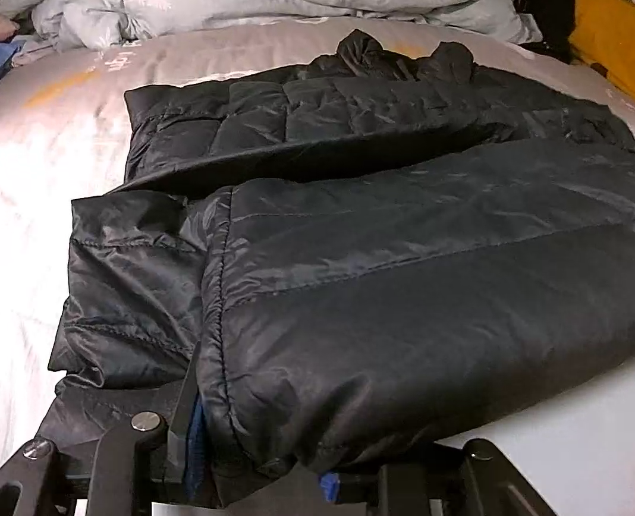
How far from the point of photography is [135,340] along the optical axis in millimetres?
120

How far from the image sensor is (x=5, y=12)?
476 millimetres

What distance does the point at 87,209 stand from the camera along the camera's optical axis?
0.153 m

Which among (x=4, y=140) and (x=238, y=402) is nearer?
(x=238, y=402)

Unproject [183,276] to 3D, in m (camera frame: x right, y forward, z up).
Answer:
(-0.052, 0.136, -0.007)

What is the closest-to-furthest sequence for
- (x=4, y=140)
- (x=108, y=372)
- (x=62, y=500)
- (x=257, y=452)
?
(x=62, y=500) < (x=257, y=452) < (x=108, y=372) < (x=4, y=140)

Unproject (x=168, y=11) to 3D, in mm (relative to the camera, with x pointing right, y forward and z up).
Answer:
(-260, 534, 473)

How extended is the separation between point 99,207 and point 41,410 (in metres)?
0.109

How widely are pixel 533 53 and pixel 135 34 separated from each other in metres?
0.849

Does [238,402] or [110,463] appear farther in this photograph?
[238,402]

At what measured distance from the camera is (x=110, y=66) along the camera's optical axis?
1.570 ft

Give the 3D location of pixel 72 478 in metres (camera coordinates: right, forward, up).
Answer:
(-0.051, 0.056, -0.050)

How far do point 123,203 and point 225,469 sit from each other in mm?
132

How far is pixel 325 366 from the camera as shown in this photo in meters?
0.077

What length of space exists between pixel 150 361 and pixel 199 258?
0.047 meters

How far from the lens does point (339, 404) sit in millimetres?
73

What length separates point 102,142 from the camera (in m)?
0.299

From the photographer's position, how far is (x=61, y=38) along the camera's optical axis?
0.548 meters

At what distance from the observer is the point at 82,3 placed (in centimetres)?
47.7

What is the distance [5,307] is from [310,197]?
19.8cm

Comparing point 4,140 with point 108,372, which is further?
point 4,140

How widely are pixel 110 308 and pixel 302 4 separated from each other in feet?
2.318

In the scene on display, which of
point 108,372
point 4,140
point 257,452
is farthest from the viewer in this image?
point 4,140
